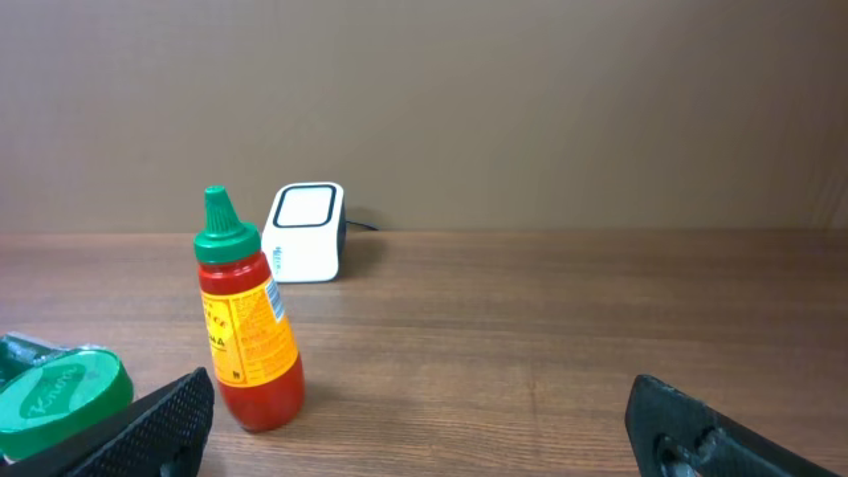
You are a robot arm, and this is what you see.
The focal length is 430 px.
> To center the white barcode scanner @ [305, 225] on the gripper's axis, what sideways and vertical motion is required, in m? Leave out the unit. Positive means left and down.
(+0.140, +0.130)
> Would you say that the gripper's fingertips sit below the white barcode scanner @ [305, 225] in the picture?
yes
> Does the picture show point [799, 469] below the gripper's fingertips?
yes
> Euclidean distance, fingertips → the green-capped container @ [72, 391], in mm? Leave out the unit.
263
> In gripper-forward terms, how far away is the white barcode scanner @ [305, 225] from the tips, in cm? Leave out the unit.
40.0
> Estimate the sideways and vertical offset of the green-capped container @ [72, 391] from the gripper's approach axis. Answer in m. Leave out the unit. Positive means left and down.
(+0.205, +0.115)
